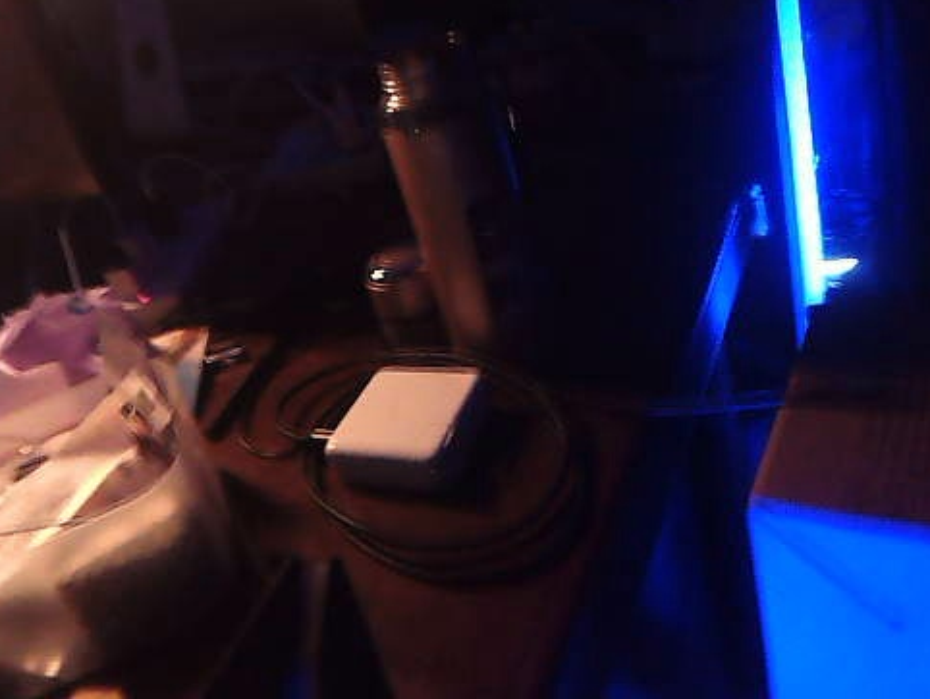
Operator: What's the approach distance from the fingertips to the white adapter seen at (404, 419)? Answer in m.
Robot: 0.327
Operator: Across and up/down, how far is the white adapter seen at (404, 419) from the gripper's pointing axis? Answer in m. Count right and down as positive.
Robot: [0.008, 0.288]
